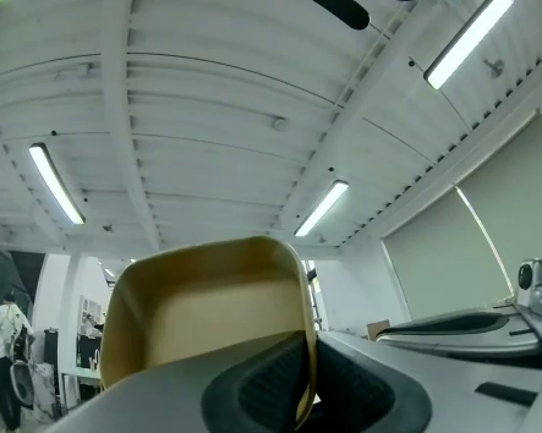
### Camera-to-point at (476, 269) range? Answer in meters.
1.76

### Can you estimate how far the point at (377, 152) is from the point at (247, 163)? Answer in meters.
1.69

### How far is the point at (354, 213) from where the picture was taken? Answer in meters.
3.34

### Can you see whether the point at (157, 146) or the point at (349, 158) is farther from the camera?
point at (349, 158)

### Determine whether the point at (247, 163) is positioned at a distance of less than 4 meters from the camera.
yes

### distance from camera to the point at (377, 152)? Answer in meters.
2.19

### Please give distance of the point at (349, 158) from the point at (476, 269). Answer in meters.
2.80

